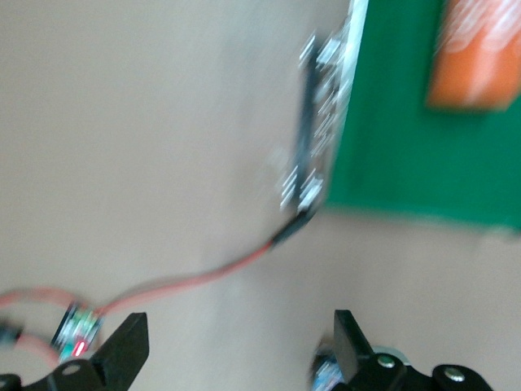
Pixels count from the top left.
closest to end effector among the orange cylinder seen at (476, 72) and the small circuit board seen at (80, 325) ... The orange cylinder.
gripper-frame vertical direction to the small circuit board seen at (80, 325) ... Down.
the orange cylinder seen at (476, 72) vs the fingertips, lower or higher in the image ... Higher.
